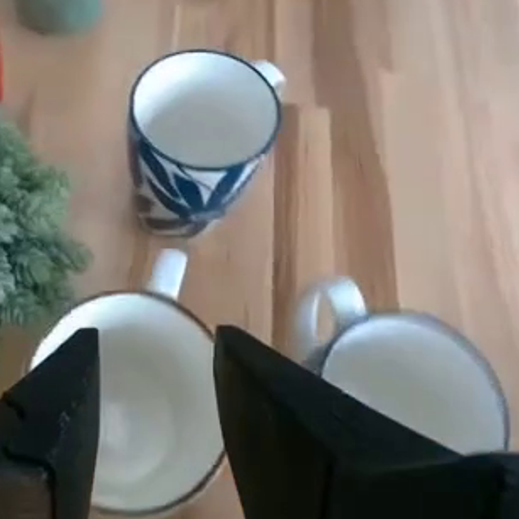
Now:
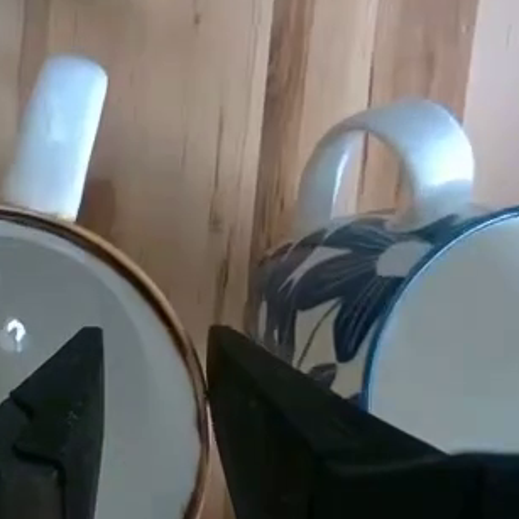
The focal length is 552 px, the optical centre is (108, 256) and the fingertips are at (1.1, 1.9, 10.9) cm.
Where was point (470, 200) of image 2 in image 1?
[361, 319]
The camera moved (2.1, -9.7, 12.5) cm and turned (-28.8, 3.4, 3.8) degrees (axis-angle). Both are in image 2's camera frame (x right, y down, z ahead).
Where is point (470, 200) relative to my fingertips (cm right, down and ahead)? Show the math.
Same point in image 1: (361, 319)
Lens distortion: small
Without the rotation = (361, 319) rotated by (28.8, -3.4, -3.8) degrees = (334, 14)
Disparity in y = 14 - 200 = -186 px
Pixels from centre = 14 - 256 = -242 px
Depth = (focal length × move down - pixels from centre × move ahead) / disparity = (552 × (-9.7) - (-242) × 12.5) / (-186) = (-5354.4 - (-3025)) / (-186) = -2329.4 / (-186) = 12.5 cm
Right of the camera = (x - centre x) × depth / focal length = (470 - 108) × 12.5 / 552 = 8.2 cm
Down from the camera = (y - centre y) × depth / focal length = (200 - 256) × 12.5 / 552 = -1.3 cm
Offset = (right, down, depth) - fingertips = (8.2, -1.3, 12.5) - (1.1, 1.9, 10.9) = (7.1, -3.2, 1.6) cm
Would the fingertips close on that exact spot? no
